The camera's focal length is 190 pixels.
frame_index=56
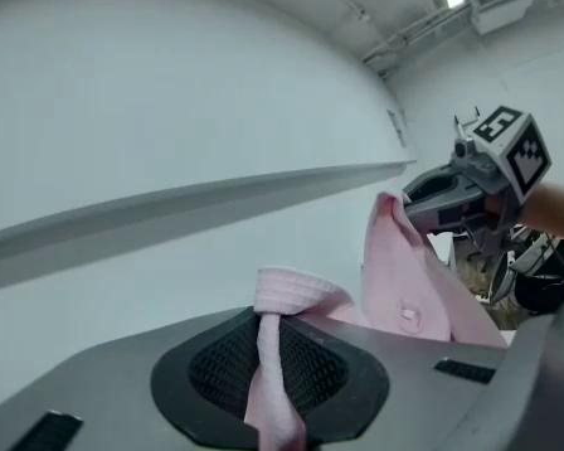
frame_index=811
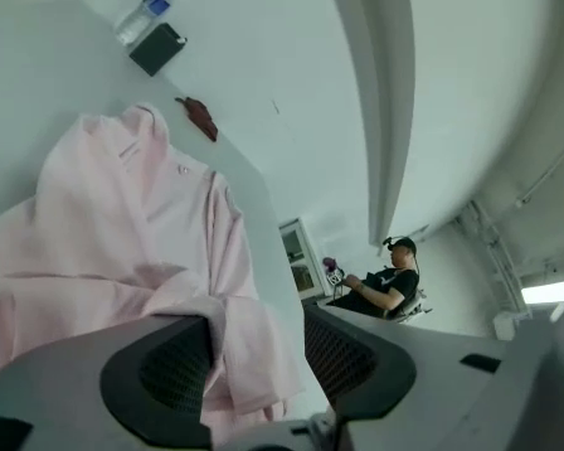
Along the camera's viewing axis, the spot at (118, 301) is 0.128 m out.
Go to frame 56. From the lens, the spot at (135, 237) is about 0.552 m away.
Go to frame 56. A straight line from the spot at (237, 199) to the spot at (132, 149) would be 0.468 m long.
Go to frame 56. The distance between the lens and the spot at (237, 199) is 0.829 m.
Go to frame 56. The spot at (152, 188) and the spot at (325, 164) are 0.862 m apart.
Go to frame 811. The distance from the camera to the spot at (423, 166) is 1.039 m.
